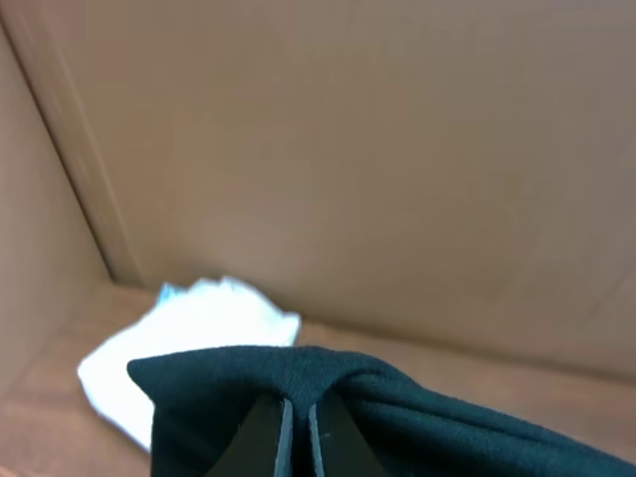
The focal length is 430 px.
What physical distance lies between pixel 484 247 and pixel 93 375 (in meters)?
0.618

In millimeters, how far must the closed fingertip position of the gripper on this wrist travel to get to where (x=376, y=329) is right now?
760

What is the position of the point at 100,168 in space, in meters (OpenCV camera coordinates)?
(-0.351, -0.112, 0.675)

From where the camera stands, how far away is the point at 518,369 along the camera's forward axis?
80.7cm

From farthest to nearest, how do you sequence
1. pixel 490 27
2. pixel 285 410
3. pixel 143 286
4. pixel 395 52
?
pixel 143 286
pixel 395 52
pixel 490 27
pixel 285 410

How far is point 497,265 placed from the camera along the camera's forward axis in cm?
66.1

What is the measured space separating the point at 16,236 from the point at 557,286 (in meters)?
0.847

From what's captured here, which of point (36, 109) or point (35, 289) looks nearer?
point (36, 109)

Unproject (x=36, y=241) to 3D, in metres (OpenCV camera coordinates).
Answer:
(-0.474, 0.006, 0.700)

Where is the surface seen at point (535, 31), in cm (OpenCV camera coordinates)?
(21.2, -20.2, 42.6)

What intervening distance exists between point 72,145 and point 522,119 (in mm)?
636

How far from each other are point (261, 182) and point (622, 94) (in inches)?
17.25

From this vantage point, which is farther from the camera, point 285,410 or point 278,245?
point 278,245

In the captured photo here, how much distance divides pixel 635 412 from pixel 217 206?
0.790 meters

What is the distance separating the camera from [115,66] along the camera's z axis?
0.538 m

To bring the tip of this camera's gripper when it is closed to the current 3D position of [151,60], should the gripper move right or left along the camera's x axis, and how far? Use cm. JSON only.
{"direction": "left", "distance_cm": 20.0}

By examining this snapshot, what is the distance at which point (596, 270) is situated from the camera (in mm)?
634

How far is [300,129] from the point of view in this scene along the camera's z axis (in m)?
0.552

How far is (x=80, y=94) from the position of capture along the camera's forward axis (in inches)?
22.84

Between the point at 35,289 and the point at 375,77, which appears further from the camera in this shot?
the point at 35,289

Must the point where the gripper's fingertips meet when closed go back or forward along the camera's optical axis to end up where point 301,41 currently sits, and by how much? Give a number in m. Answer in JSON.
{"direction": "forward", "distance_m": 0.376}

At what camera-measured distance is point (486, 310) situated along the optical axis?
73.7cm

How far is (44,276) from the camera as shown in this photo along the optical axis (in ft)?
2.408

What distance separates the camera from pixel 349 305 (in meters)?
0.797

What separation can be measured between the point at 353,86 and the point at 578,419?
66.7 cm

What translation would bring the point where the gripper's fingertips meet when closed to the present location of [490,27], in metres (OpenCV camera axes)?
(0.175, -0.242, 0.335)

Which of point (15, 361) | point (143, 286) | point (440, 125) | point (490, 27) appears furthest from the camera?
point (143, 286)
